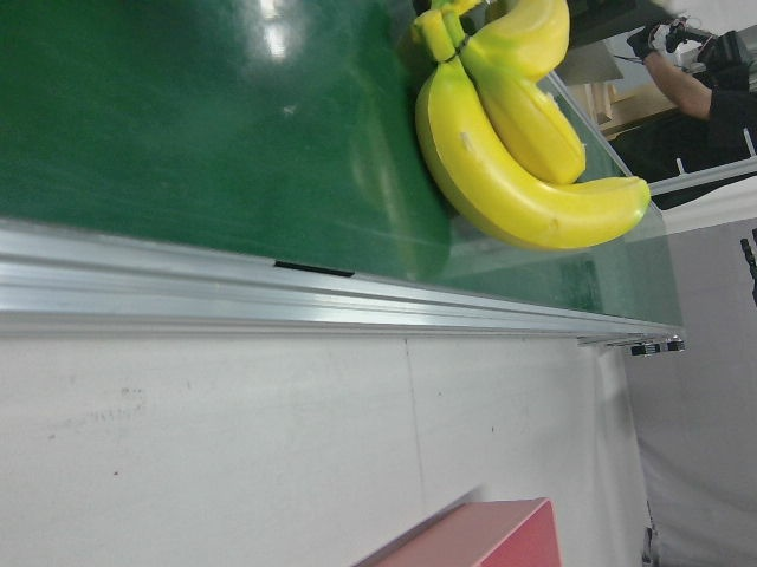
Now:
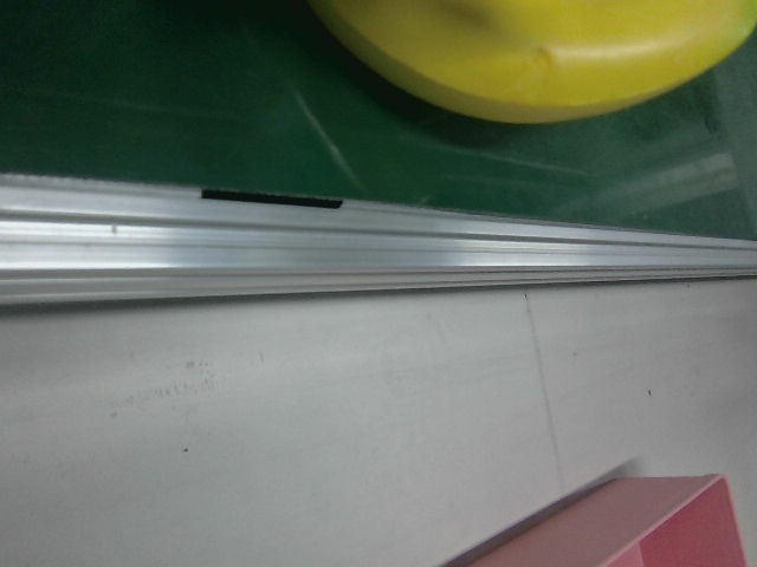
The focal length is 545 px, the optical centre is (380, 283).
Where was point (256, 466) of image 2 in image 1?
[177, 489]
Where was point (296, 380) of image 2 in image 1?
[217, 409]
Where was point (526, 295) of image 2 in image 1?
[406, 341]
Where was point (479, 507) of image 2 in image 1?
[360, 528]
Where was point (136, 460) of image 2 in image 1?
[70, 482]
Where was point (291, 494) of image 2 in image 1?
[207, 516]
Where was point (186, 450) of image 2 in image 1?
[116, 473]
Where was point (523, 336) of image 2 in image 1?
[402, 376]
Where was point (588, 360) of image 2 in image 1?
[449, 400]
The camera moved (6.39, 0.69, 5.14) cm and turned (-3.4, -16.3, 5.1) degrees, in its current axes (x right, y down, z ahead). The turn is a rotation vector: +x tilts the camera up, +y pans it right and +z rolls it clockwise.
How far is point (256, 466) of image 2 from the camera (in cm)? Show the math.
In image 1: (177, 489)
Lens distortion: small
Without the rotation = (177, 489) rotated by (3.4, 16.3, -5.1) degrees = (359, 452)
Shift in x = 359 - 256 = 103 px
Pixels from centre = 359 - 380 = -21 px
Depth = (focal length * move right - pixels from centre * move ahead) / shift = (545 * 6.39 - (-21) * 5.14) / 103 = (3482.55 - (-107.94)) / 103 = 3590.49 / 103 = 34.9 cm
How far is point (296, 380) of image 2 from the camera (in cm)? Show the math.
In image 1: (217, 409)
Lens distortion: small
Without the rotation = (217, 409) rotated by (3.4, 16.3, -5.1) degrees = (387, 377)
Shift in x = 387 - 296 = 91 px
Pixels from centre = 387 - 380 = 7 px
Depth = (focal length * move right - pixels from centre * move ahead) / shift = (545 * 6.39 - 7 * 5.14) / 91 = (3482.55 - 35.98) / 91 = 3446.57 / 91 = 37.9 cm
